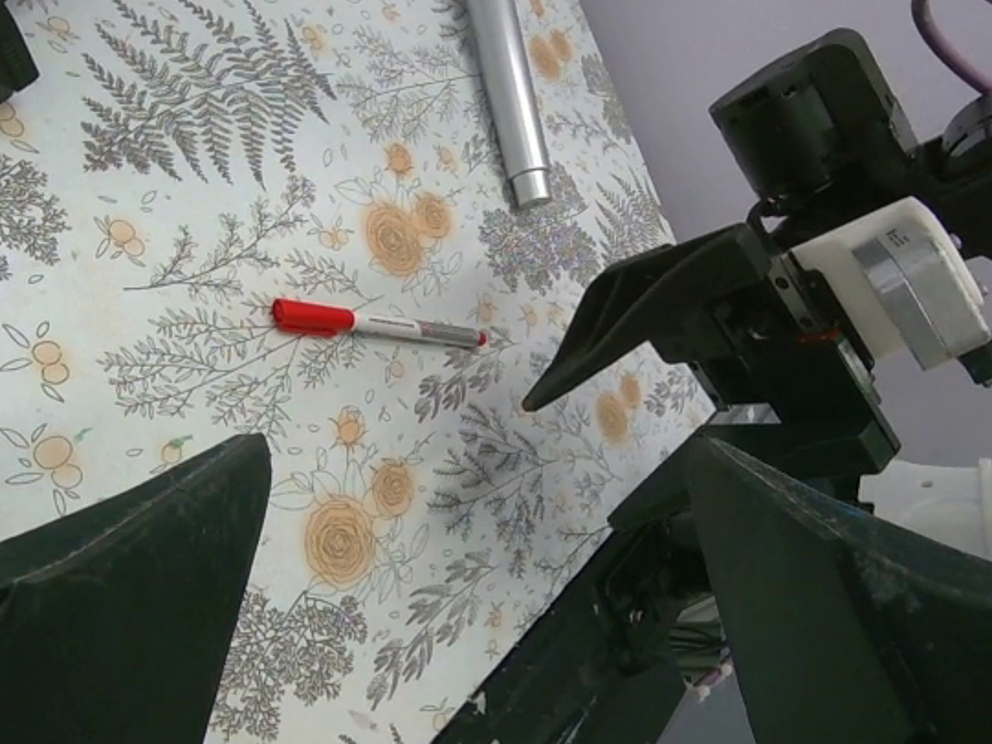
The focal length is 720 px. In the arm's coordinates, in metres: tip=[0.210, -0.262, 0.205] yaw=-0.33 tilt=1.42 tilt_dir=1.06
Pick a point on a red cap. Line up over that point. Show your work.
Red cap: pixel (310, 319)
Where the gripper would land: (108, 563)
Offset right in the image ~ 0.060 m
Offset up in the image ~ 0.121 m
Image right, in the arm's axes = (cos(yaw), sin(yaw)) = (cos(-0.33), sin(-0.33)) = (0.946, -0.324)
Image up, in the arm's axes = (-sin(yaw), cos(yaw)) = (0.324, 0.946)
Move = offset right * image right + offset up * image up = 0.060 * (0.946, -0.324) + 0.121 * (0.324, 0.946) = (0.096, 0.095) m
New position = tip + move = (0.210, -0.262) + (0.096, 0.095) = (0.306, -0.167) m
Distance to move = sqrt(0.096**2 + 0.095**2) = 0.135 m
Lined up before the move (within 0.02 m)? 0.135 >= 0.02, so no
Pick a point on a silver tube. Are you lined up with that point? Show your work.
Silver tube: pixel (494, 17)
Where the gripper would land: (108, 563)
Offset right in the image ~ 0.150 m
Offset up in the image ~ 0.389 m
Image right, in the arm's axes = (cos(yaw), sin(yaw)) = (cos(-0.33), sin(-0.33)) = (0.946, -0.324)
Image up, in the arm's axes = (-sin(yaw), cos(yaw)) = (0.324, 0.946)
Move = offset right * image right + offset up * image up = 0.150 * (0.946, -0.324) + 0.389 * (0.324, 0.946) = (0.268, 0.319) m
New position = tip + move = (0.210, -0.262) + (0.268, 0.319) = (0.478, 0.057) m
Distance to move = sqrt(0.268**2 + 0.319**2) = 0.417 m
Lined up (within 0.02 m)? 0.417 >= 0.02, so no
